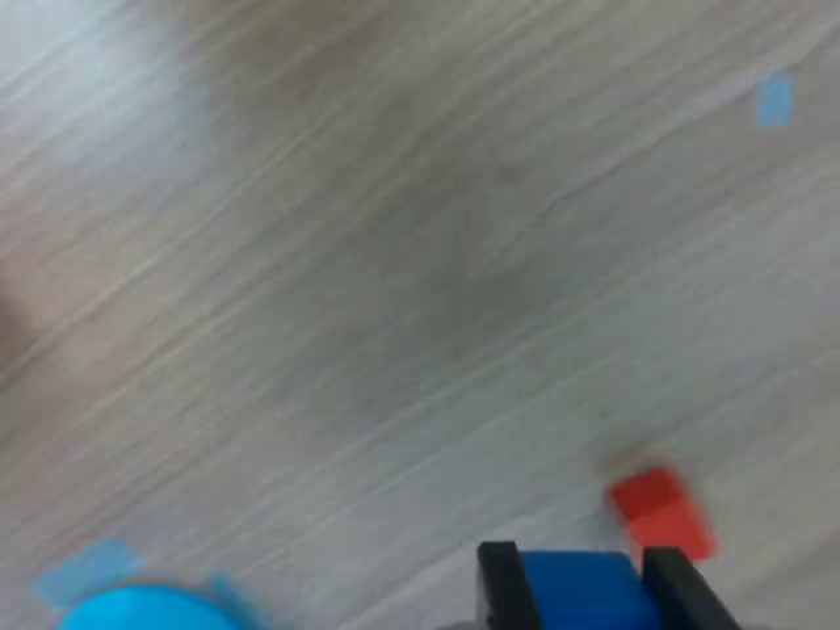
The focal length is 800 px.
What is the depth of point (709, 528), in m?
0.308
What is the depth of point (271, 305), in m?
0.281
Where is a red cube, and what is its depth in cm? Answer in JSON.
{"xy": [660, 515], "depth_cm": 27.7}
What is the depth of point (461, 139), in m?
0.264
